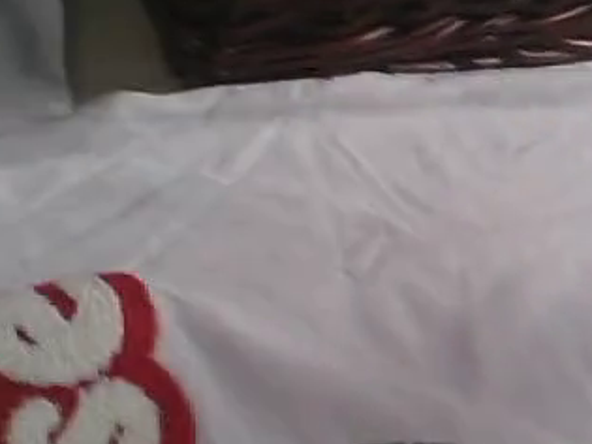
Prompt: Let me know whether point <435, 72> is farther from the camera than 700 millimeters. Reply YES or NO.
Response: NO

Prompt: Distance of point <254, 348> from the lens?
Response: Its depth is about 337 millimeters.

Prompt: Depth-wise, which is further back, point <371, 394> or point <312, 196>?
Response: I think point <312, 196>.

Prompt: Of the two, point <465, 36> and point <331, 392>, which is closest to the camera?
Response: It's point <331, 392>.

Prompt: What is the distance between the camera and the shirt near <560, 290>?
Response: 377 millimeters from the camera.

